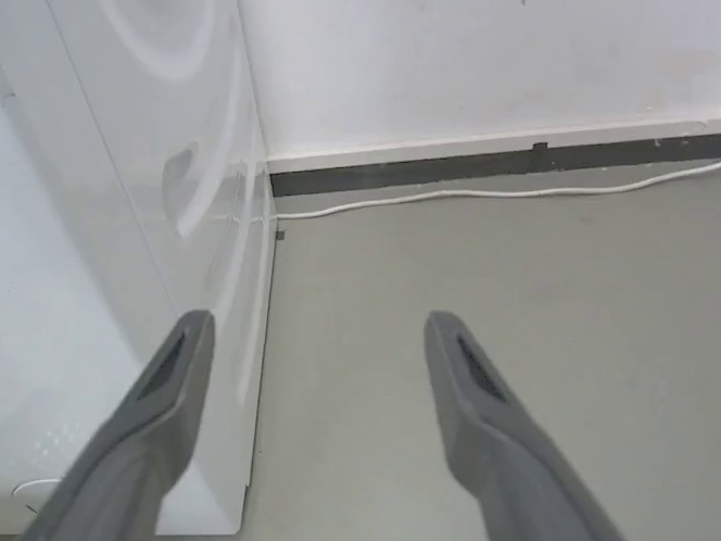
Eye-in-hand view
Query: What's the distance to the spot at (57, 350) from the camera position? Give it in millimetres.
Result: 257 millimetres.
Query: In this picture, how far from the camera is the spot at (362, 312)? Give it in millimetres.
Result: Around 666 millimetres.
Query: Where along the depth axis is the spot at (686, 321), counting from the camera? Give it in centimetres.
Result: 62.3 centimetres from the camera.
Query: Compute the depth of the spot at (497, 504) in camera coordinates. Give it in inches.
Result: Estimated at 3.0 inches.
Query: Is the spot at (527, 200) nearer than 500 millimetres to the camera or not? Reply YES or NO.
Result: NO.
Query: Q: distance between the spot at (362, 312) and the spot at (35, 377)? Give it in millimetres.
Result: Just about 433 millimetres.
